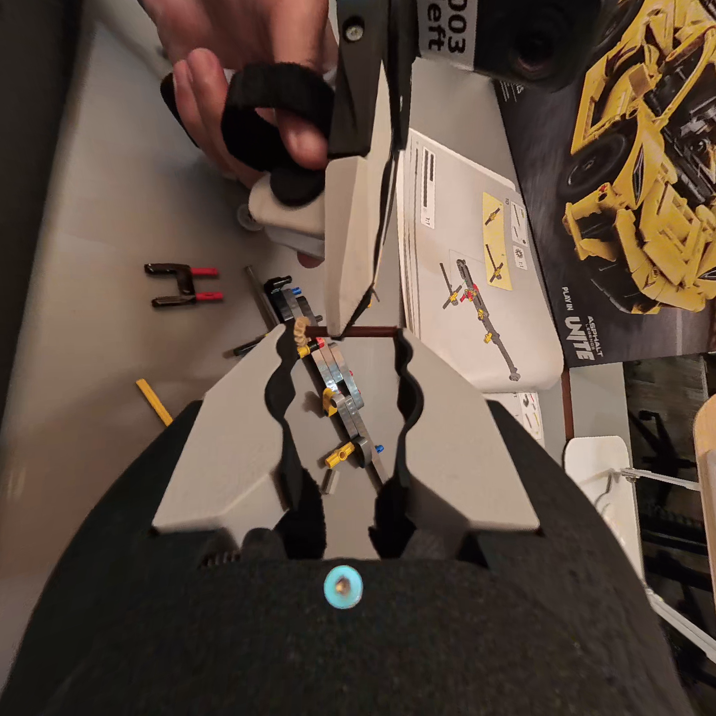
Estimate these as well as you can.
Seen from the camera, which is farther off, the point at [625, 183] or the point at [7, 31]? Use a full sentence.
Of the point at [625, 183] and the point at [7, 31], the one sitting further away is the point at [625, 183].

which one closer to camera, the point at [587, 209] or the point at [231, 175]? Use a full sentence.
The point at [587, 209] and the point at [231, 175] differ in depth, and the closer of them is the point at [231, 175].

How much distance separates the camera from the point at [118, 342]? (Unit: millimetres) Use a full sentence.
Measured from the camera, the point at [118, 342] is 176 millimetres away.

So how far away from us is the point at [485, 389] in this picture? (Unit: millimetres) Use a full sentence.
Seen from the camera, the point at [485, 389] lies at a depth of 311 millimetres.

